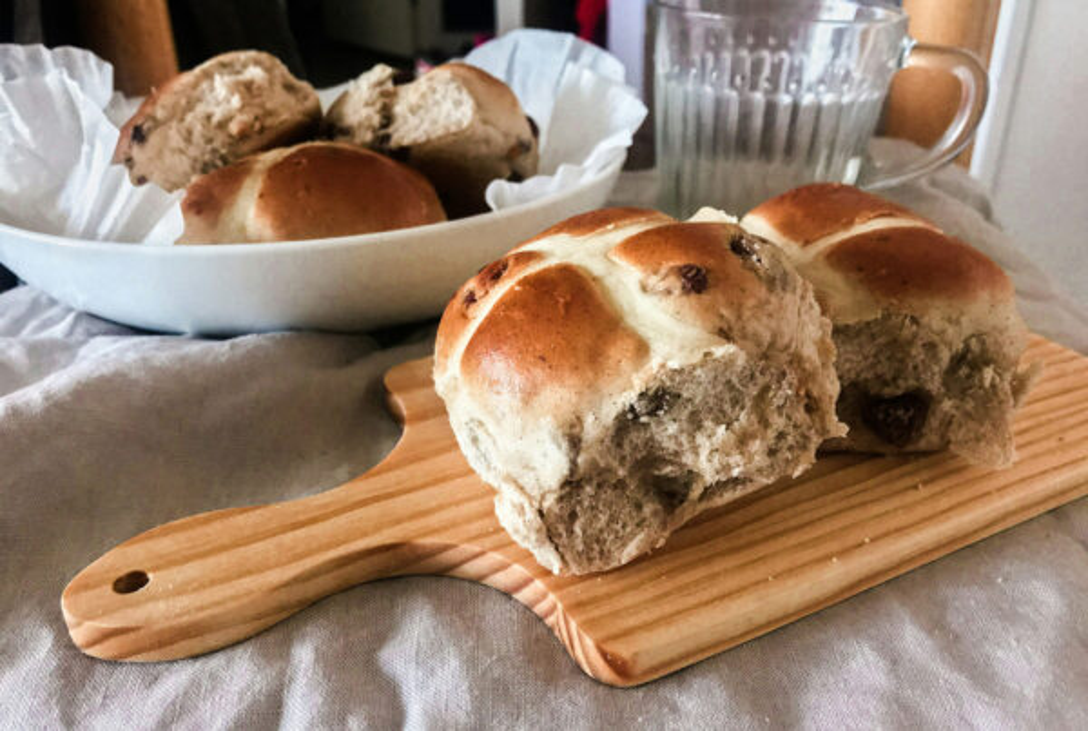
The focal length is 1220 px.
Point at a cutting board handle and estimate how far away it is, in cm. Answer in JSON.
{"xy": [262, 557], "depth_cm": 27.0}
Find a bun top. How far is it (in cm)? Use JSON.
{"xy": [610, 311], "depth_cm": 25.8}
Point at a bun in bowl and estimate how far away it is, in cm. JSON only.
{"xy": [307, 196], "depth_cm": 33.9}
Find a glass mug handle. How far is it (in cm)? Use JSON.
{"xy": [960, 122], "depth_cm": 42.7}
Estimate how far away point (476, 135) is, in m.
0.375
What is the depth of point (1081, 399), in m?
0.321
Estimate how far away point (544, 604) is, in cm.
26.3
